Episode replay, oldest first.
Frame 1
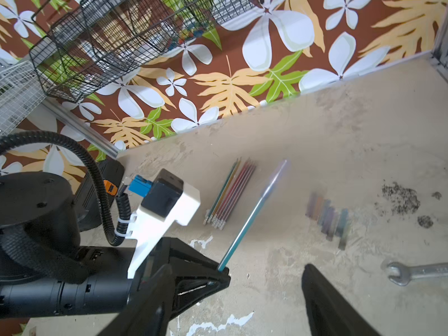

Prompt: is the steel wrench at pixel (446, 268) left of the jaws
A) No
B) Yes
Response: A)

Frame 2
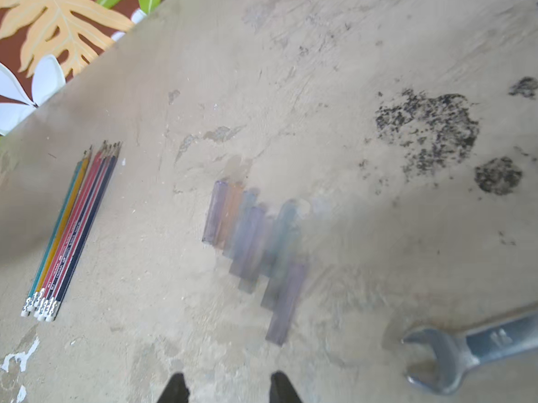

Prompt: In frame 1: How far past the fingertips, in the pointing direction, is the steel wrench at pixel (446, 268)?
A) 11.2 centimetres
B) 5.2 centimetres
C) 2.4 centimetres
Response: A)

